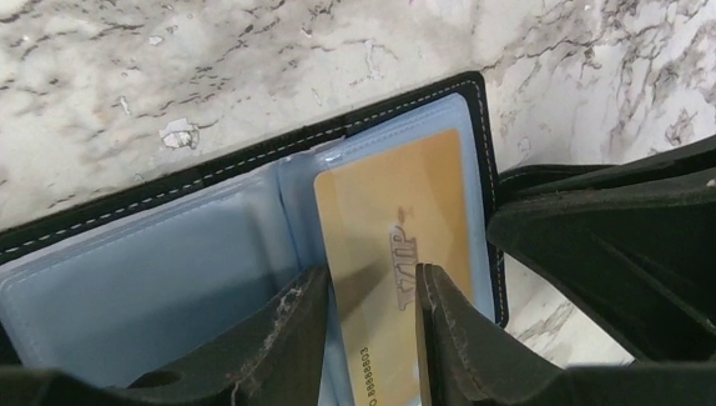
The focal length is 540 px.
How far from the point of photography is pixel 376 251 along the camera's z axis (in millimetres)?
156

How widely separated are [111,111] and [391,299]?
0.296ft

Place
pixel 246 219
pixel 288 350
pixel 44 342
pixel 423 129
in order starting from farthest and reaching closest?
pixel 423 129 → pixel 246 219 → pixel 44 342 → pixel 288 350

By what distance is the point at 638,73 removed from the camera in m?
0.242

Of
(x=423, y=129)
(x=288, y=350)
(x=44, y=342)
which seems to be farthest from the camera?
(x=423, y=129)

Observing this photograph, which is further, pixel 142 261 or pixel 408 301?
pixel 408 301

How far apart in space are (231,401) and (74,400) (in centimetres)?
2.7

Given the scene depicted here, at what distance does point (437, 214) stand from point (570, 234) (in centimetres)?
4.3

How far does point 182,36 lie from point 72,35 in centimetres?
2.2

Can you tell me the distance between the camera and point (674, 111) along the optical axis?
0.887 feet

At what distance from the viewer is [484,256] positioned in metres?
0.188

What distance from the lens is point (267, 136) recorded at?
0.469ft

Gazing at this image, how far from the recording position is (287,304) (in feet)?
0.365

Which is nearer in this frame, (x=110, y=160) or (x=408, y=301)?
(x=110, y=160)

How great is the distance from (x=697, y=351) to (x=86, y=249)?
16.2cm

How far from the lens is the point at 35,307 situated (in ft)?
0.368

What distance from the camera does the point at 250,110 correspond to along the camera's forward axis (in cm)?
13.9

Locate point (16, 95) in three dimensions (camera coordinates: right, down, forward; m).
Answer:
(-0.067, -0.021, 0.111)

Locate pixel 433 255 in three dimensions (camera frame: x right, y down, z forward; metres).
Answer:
(0.024, 0.017, 0.170)

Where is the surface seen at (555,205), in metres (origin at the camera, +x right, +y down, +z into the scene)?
(0.062, 0.001, 0.165)

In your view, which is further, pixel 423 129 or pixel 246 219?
pixel 423 129

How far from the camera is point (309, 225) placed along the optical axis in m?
0.144

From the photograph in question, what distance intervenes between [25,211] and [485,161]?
0.135 metres
